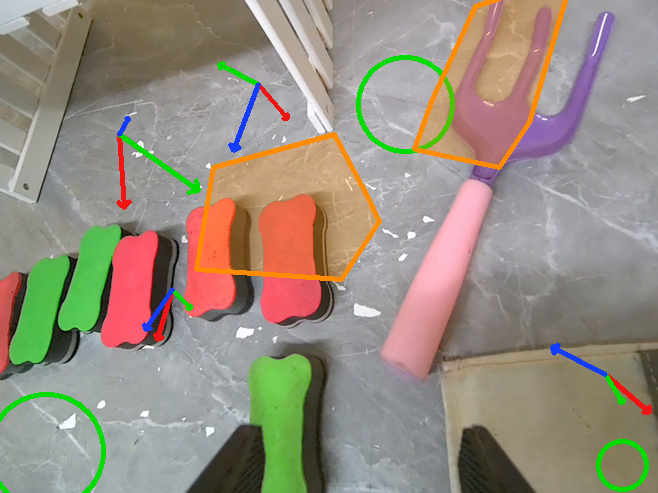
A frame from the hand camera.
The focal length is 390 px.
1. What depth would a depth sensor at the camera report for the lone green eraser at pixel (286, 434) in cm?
The distance from the camera to the lone green eraser at pixel (286, 434) is 19.2 centimetres.
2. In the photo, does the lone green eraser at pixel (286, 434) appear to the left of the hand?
yes
